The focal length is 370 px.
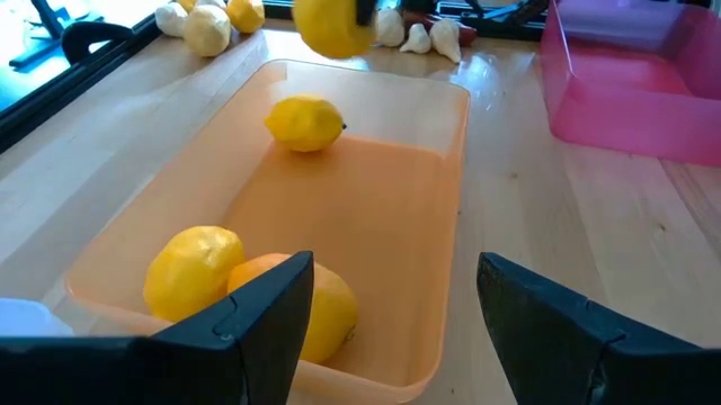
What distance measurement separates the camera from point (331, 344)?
186 mm

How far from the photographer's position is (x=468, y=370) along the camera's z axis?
21.4 centimetres

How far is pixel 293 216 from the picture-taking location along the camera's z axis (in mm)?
289

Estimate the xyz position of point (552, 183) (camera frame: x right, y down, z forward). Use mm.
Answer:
(168, -20, 322)

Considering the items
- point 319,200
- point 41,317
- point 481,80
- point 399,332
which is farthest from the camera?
point 481,80

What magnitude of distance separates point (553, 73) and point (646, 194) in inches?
6.26

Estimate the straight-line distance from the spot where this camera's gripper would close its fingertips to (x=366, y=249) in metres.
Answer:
0.16

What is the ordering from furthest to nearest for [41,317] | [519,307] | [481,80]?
1. [481,80]
2. [41,317]
3. [519,307]

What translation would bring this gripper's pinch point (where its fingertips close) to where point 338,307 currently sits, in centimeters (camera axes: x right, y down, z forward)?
(-2.3, 3.4, 7.9)

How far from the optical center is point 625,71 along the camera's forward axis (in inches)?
18.39

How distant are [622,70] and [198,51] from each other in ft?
1.79

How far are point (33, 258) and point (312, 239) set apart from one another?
0.20 metres

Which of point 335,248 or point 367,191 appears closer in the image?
point 335,248

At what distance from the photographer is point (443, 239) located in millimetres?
270

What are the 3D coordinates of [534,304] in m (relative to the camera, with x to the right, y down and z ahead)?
(0.036, 0.021, 0.076)

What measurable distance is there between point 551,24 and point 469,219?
1.055ft

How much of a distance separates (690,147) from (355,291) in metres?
0.33

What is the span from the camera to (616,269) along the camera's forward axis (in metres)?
0.26

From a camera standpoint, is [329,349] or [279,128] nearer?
[329,349]

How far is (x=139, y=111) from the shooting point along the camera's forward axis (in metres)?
0.39

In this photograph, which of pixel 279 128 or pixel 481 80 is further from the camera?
pixel 481 80

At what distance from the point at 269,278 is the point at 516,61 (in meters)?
0.50

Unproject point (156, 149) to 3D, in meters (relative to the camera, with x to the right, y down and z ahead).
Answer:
(-0.199, -0.055, 0.347)

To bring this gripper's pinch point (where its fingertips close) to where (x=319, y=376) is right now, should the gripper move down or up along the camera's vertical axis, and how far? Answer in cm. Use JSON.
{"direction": "down", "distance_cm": 5.4}

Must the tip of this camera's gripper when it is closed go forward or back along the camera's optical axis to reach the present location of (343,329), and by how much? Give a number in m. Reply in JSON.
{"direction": "forward", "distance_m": 0.081}

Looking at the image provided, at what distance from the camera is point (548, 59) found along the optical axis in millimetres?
431

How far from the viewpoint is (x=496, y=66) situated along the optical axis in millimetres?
469
